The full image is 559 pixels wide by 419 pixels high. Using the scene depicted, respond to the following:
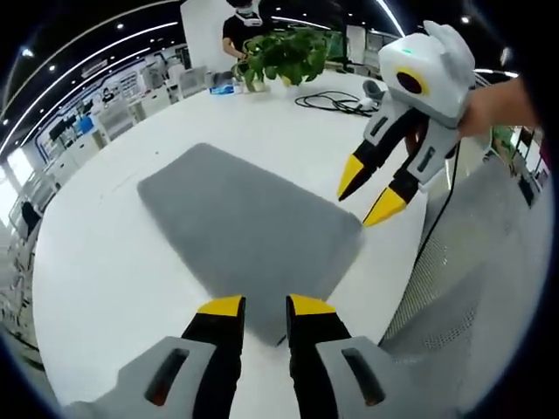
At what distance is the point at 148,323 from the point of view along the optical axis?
0.523 feet

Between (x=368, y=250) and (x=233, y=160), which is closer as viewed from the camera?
(x=368, y=250)

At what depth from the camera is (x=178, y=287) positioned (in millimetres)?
193

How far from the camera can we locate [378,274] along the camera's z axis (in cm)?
18.5

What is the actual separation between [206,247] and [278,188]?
0.140 m

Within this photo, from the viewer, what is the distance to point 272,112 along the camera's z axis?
0.512 meters

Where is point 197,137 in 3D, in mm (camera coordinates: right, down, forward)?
(-208, -207, 445)

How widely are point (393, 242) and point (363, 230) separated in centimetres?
4.7

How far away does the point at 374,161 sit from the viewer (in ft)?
0.592

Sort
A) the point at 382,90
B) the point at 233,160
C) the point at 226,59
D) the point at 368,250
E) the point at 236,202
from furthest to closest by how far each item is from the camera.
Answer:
the point at 226,59
the point at 382,90
the point at 233,160
the point at 236,202
the point at 368,250

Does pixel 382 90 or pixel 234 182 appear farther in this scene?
pixel 382 90

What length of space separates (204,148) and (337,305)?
0.408 metres

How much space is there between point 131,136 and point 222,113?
474 mm

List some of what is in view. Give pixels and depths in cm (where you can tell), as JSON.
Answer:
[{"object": "potted plant", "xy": [284, 52]}, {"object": "person", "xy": [241, 25]}, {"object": "grey towel", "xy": [244, 223], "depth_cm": 25.0}, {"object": "white table", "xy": [106, 263]}]

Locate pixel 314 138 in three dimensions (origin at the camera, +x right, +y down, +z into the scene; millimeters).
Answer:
(91, -169, 385)

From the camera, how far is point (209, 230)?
9.72 inches

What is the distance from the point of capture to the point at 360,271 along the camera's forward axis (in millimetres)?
192

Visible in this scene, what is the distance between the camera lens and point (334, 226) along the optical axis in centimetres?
23.5
